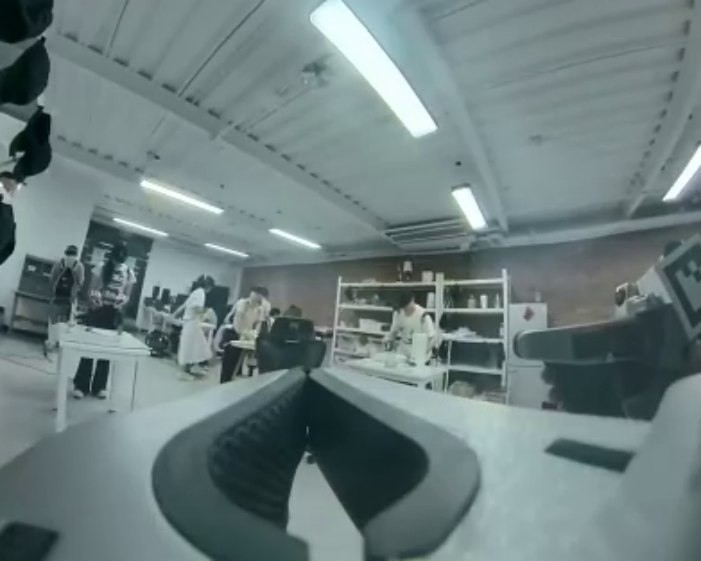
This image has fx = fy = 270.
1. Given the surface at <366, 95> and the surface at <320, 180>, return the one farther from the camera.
The surface at <320, 180> is the farther one.
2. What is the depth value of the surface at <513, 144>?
Roughly 2.29 m from the viewpoint.
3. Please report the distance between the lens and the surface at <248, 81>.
The depth is 1.68 m.
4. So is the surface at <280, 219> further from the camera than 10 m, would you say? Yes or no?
No
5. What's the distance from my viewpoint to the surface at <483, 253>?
Close to 4.45 m.
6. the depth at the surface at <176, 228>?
Estimated at 4.33 m.
